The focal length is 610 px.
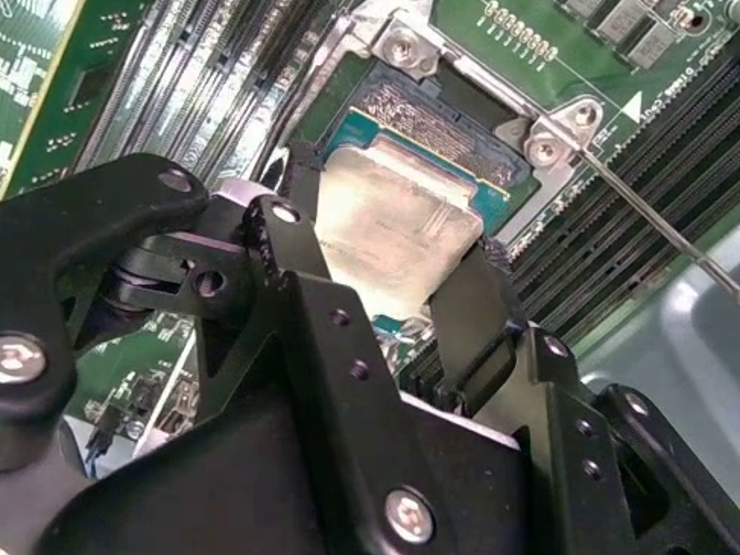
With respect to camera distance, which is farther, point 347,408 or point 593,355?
point 593,355

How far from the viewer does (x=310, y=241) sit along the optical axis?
10.7 centimetres

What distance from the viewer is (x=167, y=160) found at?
10.6 centimetres

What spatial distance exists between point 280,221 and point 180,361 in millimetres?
116

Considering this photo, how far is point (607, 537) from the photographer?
76 mm

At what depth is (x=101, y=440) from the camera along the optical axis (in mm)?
214

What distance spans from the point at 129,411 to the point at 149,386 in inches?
0.64

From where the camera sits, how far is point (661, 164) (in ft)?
0.543

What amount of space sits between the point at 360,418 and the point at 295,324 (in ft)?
0.058

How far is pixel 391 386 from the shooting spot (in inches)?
3.11

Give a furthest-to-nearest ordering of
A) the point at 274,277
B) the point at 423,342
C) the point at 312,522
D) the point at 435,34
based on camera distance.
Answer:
the point at 423,342, the point at 435,34, the point at 274,277, the point at 312,522

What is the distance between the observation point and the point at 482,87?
14.3 centimetres

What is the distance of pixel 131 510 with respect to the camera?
56mm

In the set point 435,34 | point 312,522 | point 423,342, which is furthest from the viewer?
point 423,342

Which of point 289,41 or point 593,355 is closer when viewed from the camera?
point 289,41

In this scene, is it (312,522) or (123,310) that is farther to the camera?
(123,310)

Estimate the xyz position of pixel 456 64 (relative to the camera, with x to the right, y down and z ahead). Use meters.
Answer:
(0.020, -0.050, 0.141)

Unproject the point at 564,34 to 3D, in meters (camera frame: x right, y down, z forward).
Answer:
(0.047, -0.059, 0.146)

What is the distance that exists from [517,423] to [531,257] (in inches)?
3.43

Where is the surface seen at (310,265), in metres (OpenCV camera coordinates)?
(-0.010, -0.002, 0.100)

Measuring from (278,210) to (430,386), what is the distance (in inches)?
4.62

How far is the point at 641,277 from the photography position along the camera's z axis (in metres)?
0.187

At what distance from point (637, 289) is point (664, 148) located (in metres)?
0.048
